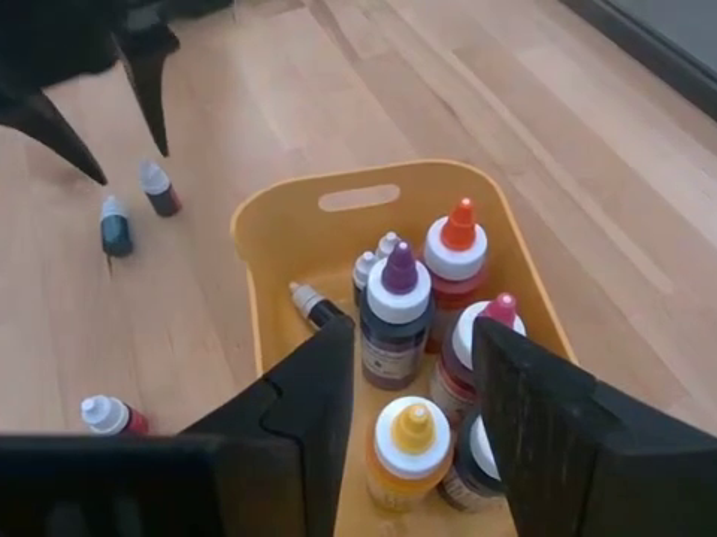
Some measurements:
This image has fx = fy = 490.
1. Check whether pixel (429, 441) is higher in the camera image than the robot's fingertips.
No.
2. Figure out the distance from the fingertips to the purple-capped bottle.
Approx. 3.6 inches.
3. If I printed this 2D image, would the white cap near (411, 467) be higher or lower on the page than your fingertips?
Lower.
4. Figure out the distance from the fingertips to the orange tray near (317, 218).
Approx. 7.1 inches.
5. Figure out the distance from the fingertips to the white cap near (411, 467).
Approx. 3.0 inches.
